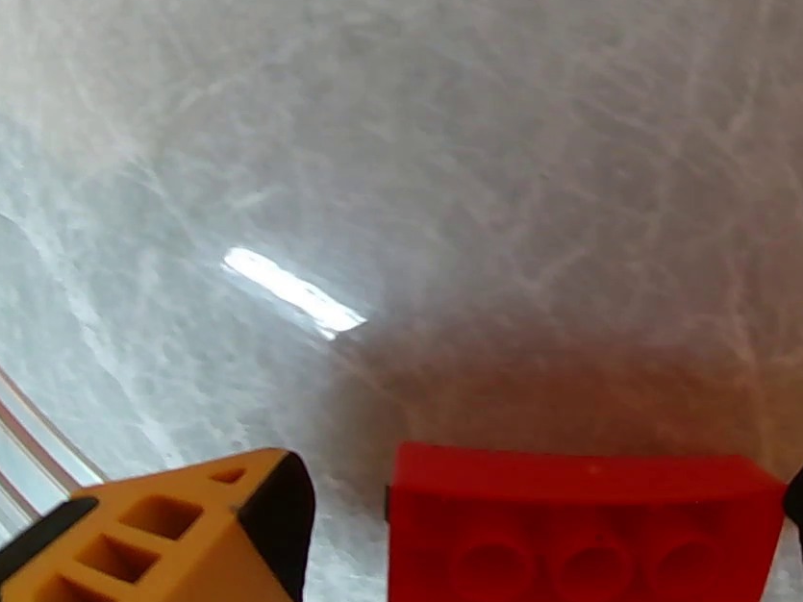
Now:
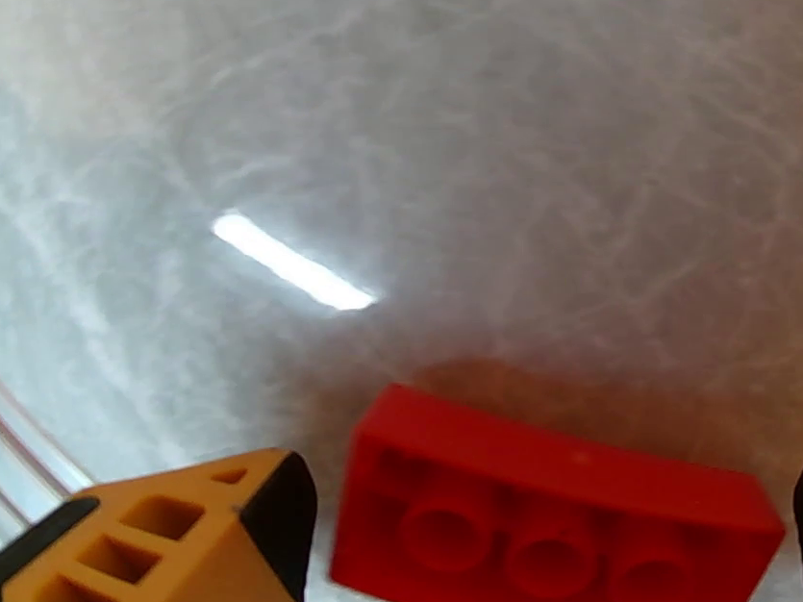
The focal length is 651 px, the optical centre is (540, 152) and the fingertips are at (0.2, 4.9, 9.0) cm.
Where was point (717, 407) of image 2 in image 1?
[615, 383]
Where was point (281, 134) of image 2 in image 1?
[237, 146]
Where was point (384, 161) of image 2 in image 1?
[319, 166]
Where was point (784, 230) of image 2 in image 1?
[668, 217]
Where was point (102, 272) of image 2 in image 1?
[95, 270]
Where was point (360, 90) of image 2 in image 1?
[299, 108]
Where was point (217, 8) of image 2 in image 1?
[186, 42]
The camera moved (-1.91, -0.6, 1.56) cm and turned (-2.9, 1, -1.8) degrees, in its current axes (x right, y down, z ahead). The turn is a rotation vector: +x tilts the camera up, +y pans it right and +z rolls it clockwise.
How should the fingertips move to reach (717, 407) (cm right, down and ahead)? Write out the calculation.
Match in image 1: (615, 383)
Lens distortion: too large to triangulate
Estimated depth ≈ 10.0 cm
Right of the camera ≈ 3.0 cm
Down from the camera ≈ 4.3 cm
From the fingertips = (right, down, depth) - fingertips = (3.0, 4.3, 10.0) - (0.2, 4.9, 9.0) = (2.8, -0.6, 1.0) cm
If I closed now, would that point be between the fingertips? maybe
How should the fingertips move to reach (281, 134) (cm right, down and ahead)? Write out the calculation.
Match in image 1: (237, 146)
Lens distortion: too large to triangulate
Estimated depth ≈ 10.3 cm
Right of the camera ≈ -4.4 cm
Down from the camera ≈ -0.3 cm
From the fingertips = (right, down, depth) - fingertips = (-4.4, -0.3, 10.3) - (0.2, 4.9, 9.0) = (-4.6, -5.2, 1.3) cm
If I closed now, would that point be between the fingertips? no
